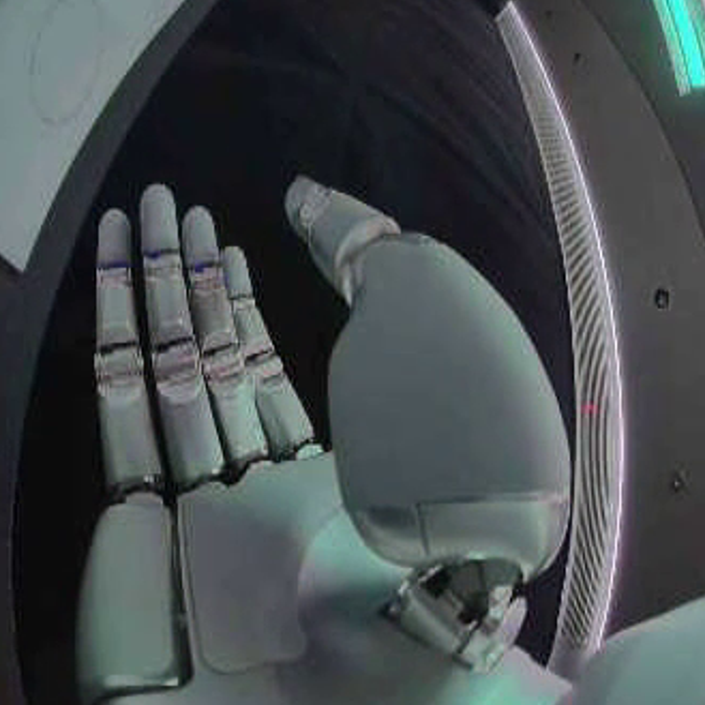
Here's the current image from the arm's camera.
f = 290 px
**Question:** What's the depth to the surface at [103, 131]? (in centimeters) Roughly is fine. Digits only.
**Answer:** 13

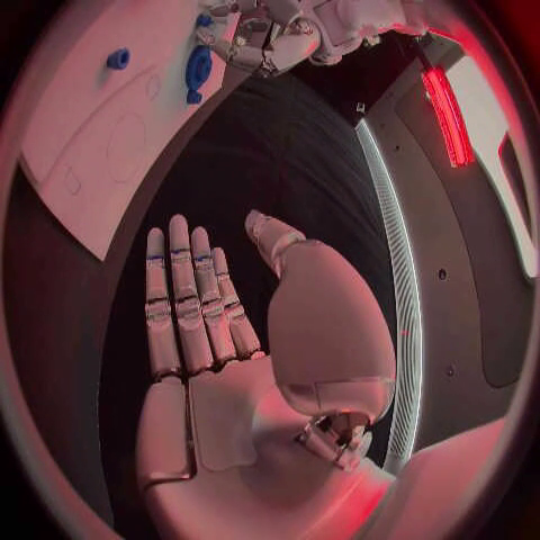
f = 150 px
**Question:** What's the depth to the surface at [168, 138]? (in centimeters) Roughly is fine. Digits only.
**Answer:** 17

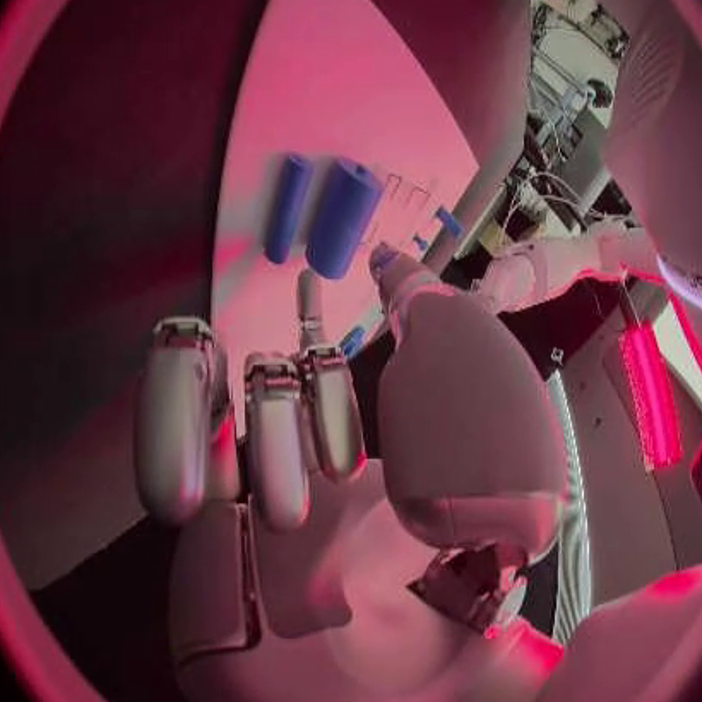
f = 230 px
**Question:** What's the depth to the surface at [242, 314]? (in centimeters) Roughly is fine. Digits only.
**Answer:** 16

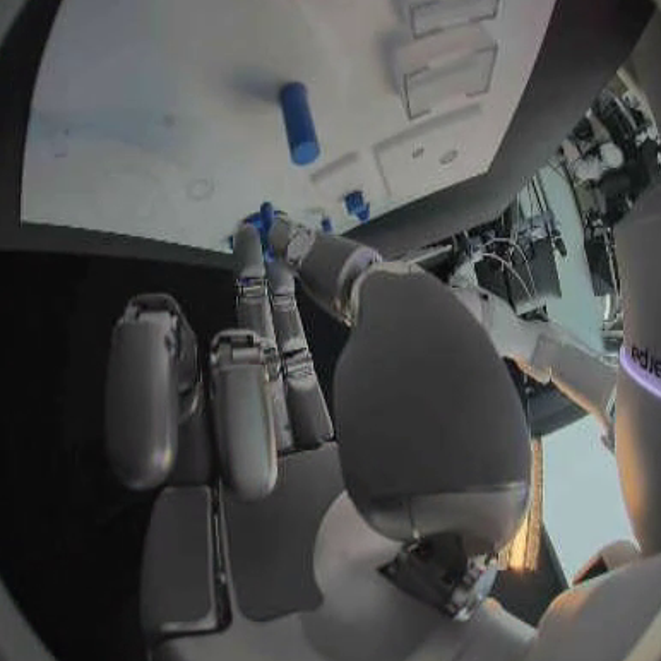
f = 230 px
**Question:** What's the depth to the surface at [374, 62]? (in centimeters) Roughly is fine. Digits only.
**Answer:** 10

